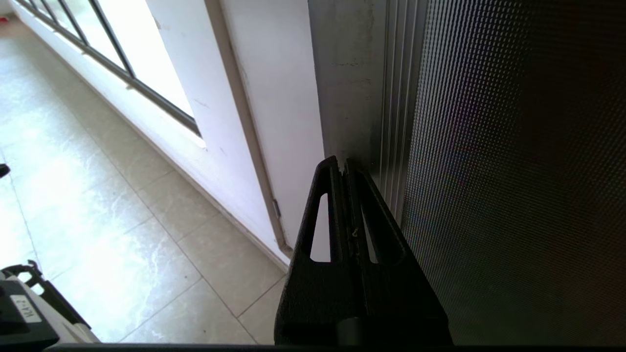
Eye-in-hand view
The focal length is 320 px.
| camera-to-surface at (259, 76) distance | 2.6 ft |
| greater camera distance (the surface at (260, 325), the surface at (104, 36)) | the surface at (104, 36) |
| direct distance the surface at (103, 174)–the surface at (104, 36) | 3.0 ft |
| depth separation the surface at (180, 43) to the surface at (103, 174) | 4.1 ft |
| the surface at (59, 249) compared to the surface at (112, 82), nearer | the surface at (59, 249) |
